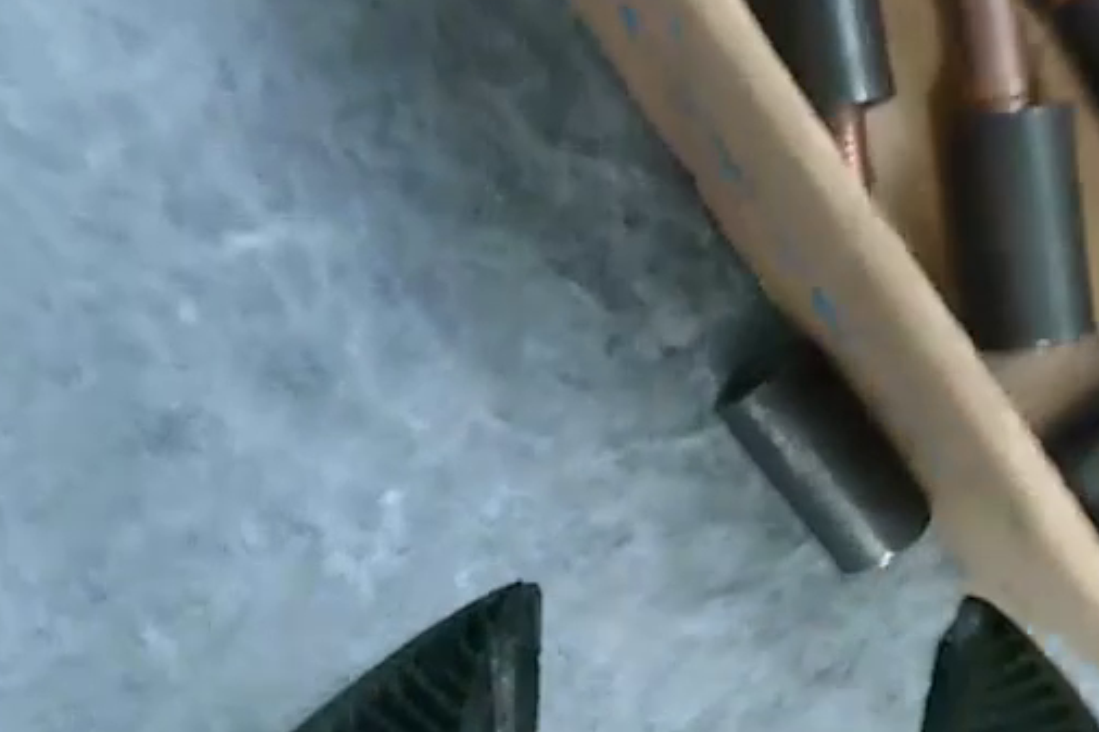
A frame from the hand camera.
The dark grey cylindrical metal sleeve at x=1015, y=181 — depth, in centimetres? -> 14.6
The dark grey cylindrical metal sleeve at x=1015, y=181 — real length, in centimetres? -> 3.5
